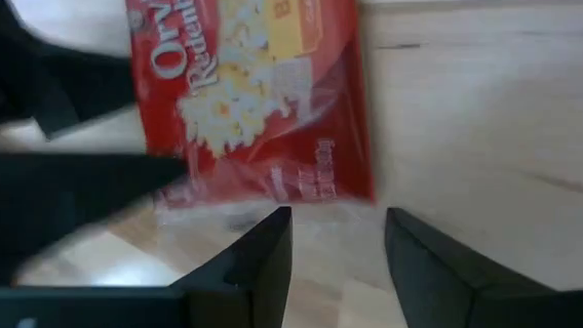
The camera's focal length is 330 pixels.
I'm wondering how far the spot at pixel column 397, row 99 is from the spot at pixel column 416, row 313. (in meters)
0.062 meters

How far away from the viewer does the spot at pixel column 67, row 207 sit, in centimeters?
11.2 centimeters

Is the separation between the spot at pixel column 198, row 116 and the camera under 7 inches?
yes

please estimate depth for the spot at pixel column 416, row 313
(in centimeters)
7.9 centimeters

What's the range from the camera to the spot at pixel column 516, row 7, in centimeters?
8.2 centimeters

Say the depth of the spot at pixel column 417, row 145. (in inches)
4.0 inches

